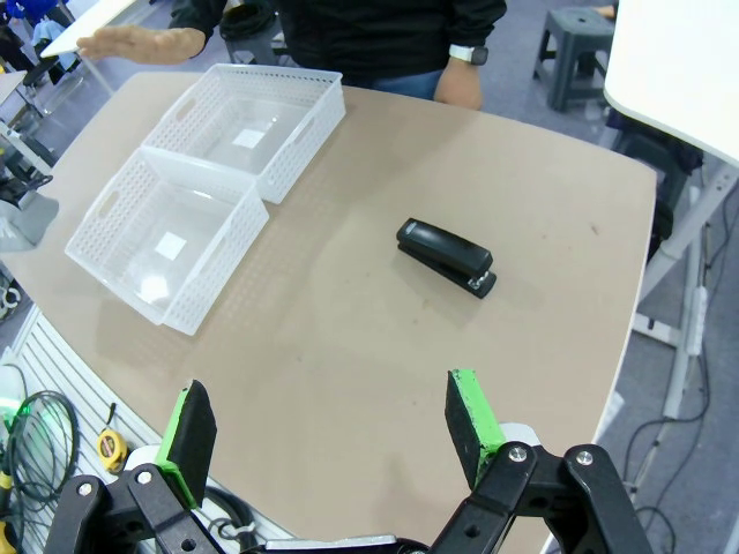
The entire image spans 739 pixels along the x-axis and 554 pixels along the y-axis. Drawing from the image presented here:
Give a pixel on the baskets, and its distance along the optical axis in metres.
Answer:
(225, 276), 0.521 metres

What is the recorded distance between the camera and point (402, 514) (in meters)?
0.370

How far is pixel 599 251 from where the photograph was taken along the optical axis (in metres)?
0.443

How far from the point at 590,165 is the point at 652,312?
105.8cm

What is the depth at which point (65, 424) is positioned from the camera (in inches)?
25.42

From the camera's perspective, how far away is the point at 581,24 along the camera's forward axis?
4.378 ft

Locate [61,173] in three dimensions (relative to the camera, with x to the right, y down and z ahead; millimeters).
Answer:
(-725, -266, 773)

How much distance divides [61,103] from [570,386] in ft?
13.804

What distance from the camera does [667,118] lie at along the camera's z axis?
1.646ft

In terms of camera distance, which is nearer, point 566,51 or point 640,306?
point 640,306

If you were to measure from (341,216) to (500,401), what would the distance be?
298 millimetres

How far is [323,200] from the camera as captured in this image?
1.812 ft

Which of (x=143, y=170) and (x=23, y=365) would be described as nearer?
(x=143, y=170)

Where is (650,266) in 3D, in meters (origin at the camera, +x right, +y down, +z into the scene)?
(0.761, -0.056, 0.963)

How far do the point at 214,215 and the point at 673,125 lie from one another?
71.7 centimetres

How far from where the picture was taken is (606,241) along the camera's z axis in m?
0.445

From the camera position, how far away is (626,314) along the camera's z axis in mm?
405

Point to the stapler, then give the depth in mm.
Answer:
(447, 257), 428 mm

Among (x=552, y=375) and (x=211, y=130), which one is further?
(x=211, y=130)
